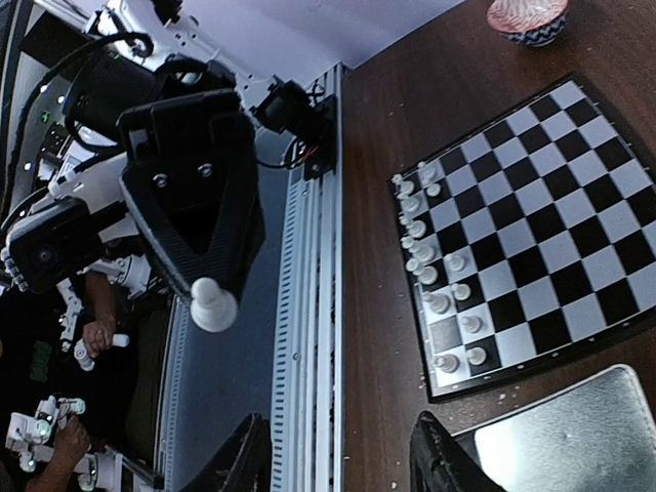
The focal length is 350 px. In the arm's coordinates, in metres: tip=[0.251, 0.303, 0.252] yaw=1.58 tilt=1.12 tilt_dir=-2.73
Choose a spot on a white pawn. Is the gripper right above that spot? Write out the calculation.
White pawn: at (447, 363)
Spot straight below the gripper: (513, 418)
Error right in the image ≈ -0.047 m
Error up in the image ≈ 0.060 m
Image right, in the arm's axes = (cos(yaw), sin(yaw)) = (cos(1.58), sin(1.58)) = (-0.009, 1.000)
Image up, in the arm's axes = (-sin(yaw), cos(yaw)) = (-1.000, -0.009)
Move = error right × image right + error up × image up = -0.047 × (-0.009, 1.000) + 0.060 × (-1.000, -0.009) = (-0.060, -0.048) m
Target = tip + move = (0.251, 0.303) + (-0.060, -0.048) = (0.191, 0.255) m
Distance to move = √((-0.060)² + (-0.048)²) = 0.077 m
Lined up (within 0.02 m)? 0.077 ≥ 0.02, so no
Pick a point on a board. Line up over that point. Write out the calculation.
Board: at (543, 197)
Spot straight below the gripper: (513, 418)
Error right in the image ≈ 0.081 m
Error up in the image ≈ 0.187 m
Image right, in the arm's axes = (cos(yaw), sin(yaw)) = (cos(1.58), sin(1.58)) = (-0.009, 1.000)
Image up, in the arm's axes = (-sin(yaw), cos(yaw)) = (-1.000, -0.009)
Move = error right × image right + error up × image up = 0.081 × (-0.009, 1.000) + 0.187 × (-1.000, -0.009) = (-0.188, 0.079) m
Target = tip + move = (0.251, 0.303) + (-0.188, 0.079) = (0.063, 0.382) m
Distance to move = √((-0.188)² + 0.079²) = 0.204 m
Lined up to begin with (within 0.02 m)? 0.204 ≥ 0.02, so no
